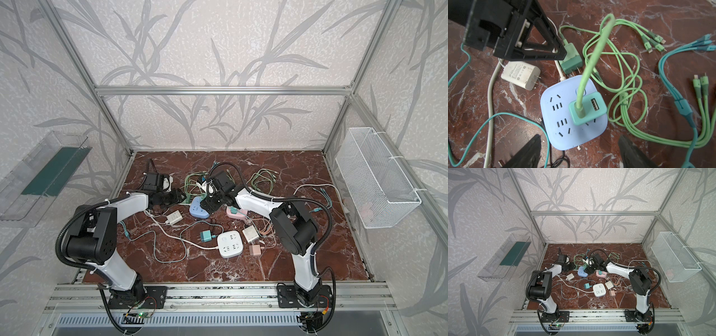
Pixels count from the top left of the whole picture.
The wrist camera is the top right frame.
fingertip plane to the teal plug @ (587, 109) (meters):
0.020
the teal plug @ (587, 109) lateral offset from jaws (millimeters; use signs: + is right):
11
